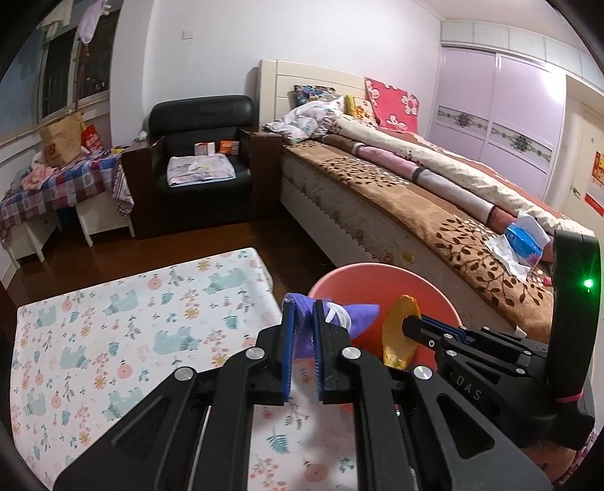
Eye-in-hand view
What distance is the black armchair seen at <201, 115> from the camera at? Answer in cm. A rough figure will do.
133 cm.
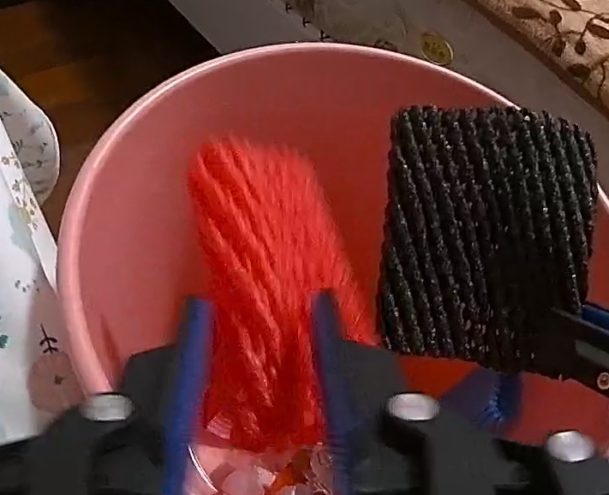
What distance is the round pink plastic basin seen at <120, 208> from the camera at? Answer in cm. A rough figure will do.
18 cm.
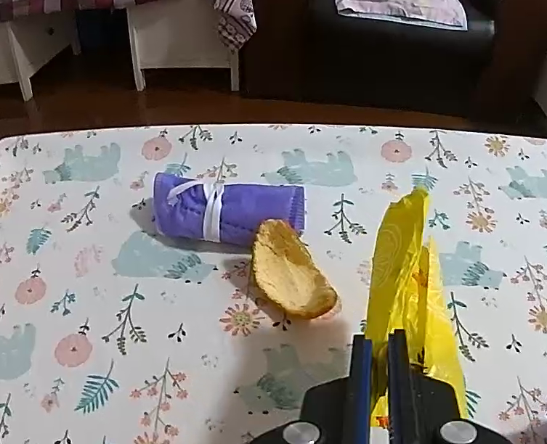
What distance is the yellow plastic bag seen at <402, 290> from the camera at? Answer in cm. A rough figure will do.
13 cm.
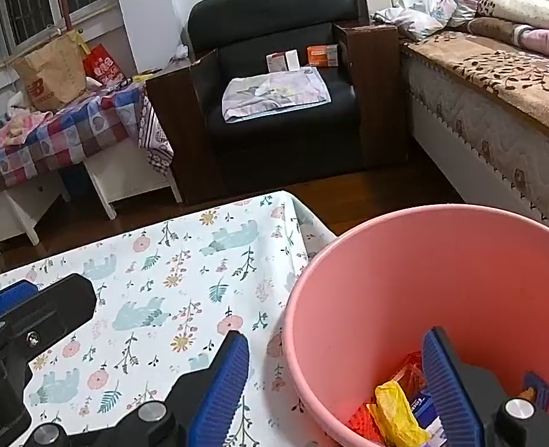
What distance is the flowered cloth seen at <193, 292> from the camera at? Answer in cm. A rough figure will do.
35 cm.
